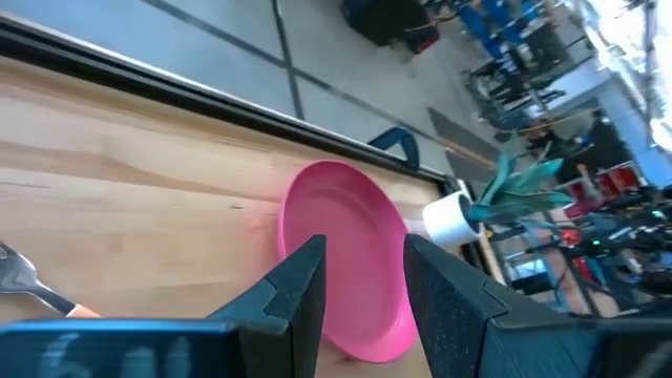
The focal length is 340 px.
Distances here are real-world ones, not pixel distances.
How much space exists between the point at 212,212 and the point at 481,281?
29.9 cm

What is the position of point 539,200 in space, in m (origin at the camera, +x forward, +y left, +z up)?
(0.516, -0.306, -0.012)

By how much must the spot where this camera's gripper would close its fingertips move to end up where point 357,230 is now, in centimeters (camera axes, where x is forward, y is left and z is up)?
(36.6, -1.6, -3.5)

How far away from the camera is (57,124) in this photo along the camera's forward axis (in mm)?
263

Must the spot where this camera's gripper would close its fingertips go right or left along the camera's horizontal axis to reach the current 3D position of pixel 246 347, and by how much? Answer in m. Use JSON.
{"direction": "left", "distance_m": 0.020}

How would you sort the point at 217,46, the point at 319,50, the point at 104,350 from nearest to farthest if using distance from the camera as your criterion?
the point at 104,350, the point at 217,46, the point at 319,50

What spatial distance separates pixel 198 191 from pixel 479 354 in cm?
31.3

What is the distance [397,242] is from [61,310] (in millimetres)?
398

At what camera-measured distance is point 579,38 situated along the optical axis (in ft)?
13.969

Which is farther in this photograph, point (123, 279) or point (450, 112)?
point (450, 112)

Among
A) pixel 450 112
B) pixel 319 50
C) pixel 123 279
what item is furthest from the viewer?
pixel 450 112

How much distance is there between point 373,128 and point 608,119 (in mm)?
3404

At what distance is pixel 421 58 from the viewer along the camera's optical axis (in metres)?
4.464

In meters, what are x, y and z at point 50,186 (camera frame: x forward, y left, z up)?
(0.242, 0.207, 0.004)

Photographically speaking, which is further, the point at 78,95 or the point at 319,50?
the point at 319,50

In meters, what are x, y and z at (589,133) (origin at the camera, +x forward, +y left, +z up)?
(4.229, -3.154, 0.729)

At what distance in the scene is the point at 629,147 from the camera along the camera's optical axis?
4033mm

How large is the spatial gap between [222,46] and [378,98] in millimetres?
1535

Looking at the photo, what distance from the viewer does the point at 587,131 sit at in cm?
423.7

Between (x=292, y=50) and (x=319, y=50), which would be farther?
(x=319, y=50)

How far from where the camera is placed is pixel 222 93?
1.278 feet

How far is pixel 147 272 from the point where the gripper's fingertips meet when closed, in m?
0.227

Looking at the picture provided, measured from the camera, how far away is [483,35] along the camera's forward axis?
15.221 ft

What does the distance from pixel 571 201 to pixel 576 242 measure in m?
1.441

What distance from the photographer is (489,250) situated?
837mm

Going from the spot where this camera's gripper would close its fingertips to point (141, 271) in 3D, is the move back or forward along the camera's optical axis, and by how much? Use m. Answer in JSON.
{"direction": "forward", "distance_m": 0.152}

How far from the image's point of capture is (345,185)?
0.481m
